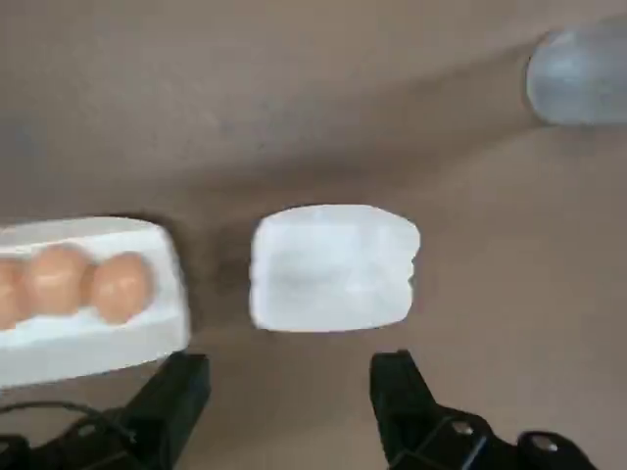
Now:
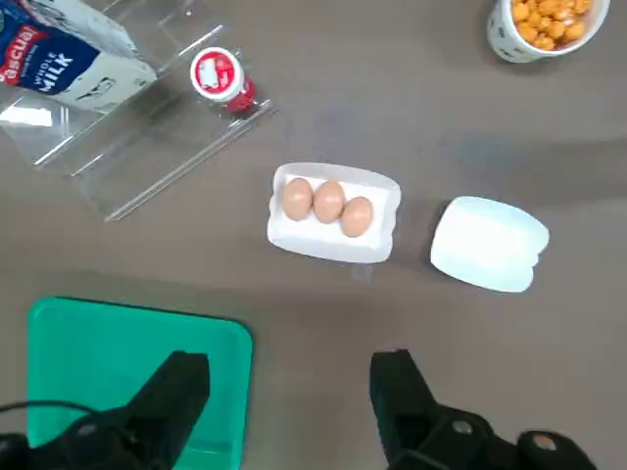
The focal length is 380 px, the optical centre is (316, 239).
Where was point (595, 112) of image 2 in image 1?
[443, 26]
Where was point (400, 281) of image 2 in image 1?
[231, 351]
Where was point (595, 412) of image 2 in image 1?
[522, 411]
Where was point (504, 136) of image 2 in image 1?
[319, 94]
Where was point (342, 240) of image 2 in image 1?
[108, 332]
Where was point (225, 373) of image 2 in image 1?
out of view
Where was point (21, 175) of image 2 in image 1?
out of view
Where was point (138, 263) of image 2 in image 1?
out of view
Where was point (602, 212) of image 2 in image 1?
[484, 173]
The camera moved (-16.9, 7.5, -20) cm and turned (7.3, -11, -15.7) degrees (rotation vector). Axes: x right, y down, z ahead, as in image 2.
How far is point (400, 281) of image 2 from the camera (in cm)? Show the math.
Same point in image 1: (231, 351)
Lens distortion: small
Corrected for the turn = (231, 351) rotated by (-7.3, 11, 15.7) degrees = (269, 383)
Shift in x = 269 - 400 = -131 px
Pixels from centre = 269 - 316 = -47 px
Depth = (focal length * move right - pixels from centre * move ahead) / shift = (380 * (-16.9) - (-47) * (-20)) / (-131) = (-6422 - 940) / (-131) = -7362 / (-131) = 56.2 cm
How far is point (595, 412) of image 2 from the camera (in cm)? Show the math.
Same point in image 1: (522, 411)
Lens distortion: small
Corrected for the turn = (522, 411) rotated by (-7.3, 11, 15.7) degrees = (574, 574)
Shift in y = 574 - 412 = 162 px
Pixels from centre = 574 - 239 = 335 px
Depth = (focal length * move down - pixels from centre * move ahead) / shift = (380 * 7.5 - 335 * (-20)) / 162 = (2850 - (-6700)) / 162 = 9550 / 162 = 59.0 cm
